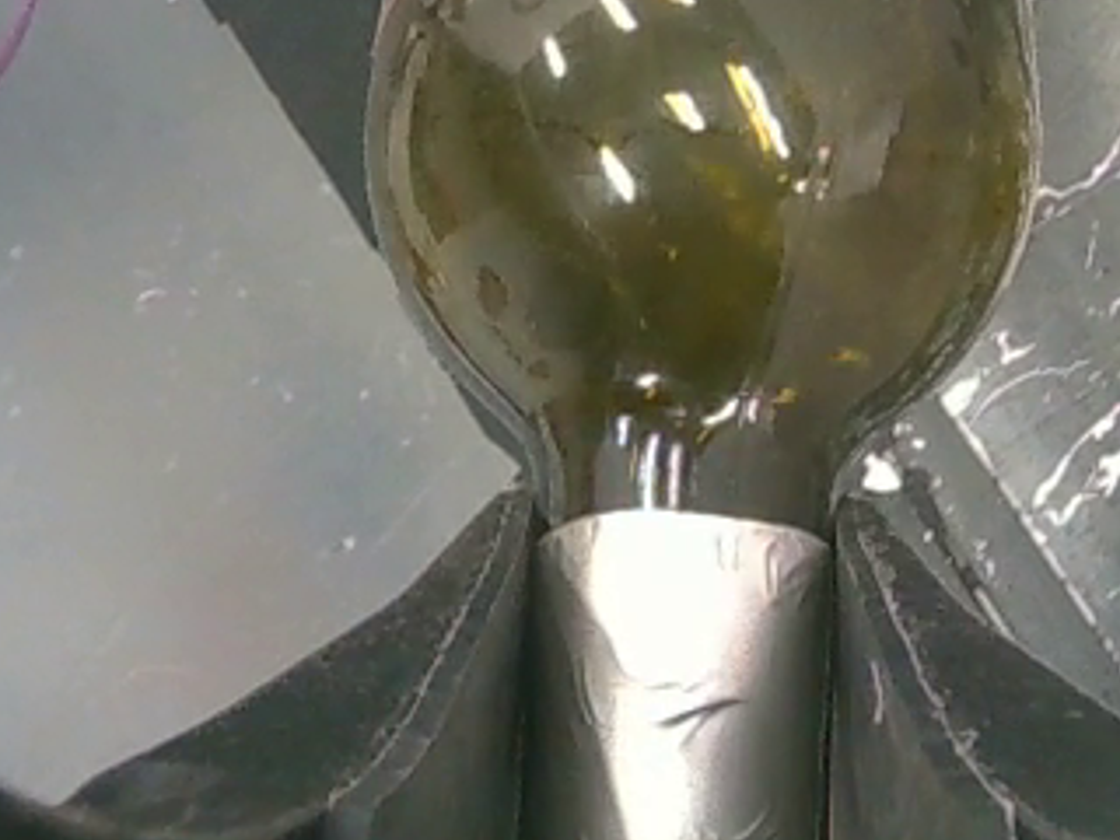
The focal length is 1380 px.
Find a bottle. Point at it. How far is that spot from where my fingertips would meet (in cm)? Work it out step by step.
Where the fingertips would meet: pixel (681, 529), depth ≈ 14.9 cm
Bottle: pixel (705, 113), depth ≈ 12.5 cm
Forward = object depth - fingertip depth = 12.5 - 14.9 = -2.4 cm
Right of the fingertips ≈ 0.2 cm
Down from the fingertips ≈ -4.1 cm
Straight-line distance = √(forward² + right² + down²) = √((-2.4)² + 0.2² + (-4.1)²) = 4.8 cm
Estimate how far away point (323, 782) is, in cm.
7.5
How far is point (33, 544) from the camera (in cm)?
56.3
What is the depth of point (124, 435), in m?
0.547
